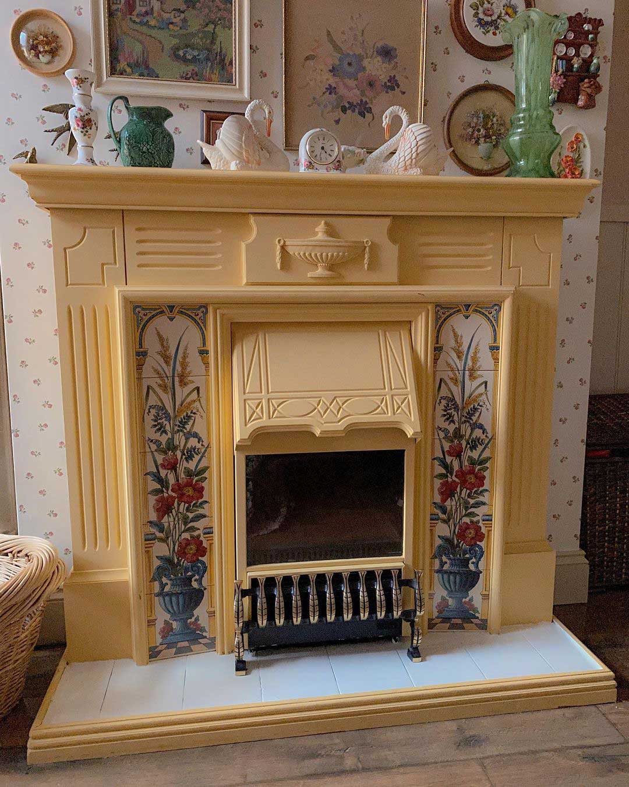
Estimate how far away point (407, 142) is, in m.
1.909
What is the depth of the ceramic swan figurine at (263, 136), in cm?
189.9
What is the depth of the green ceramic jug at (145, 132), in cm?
180.6
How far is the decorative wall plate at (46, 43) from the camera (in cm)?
199.0
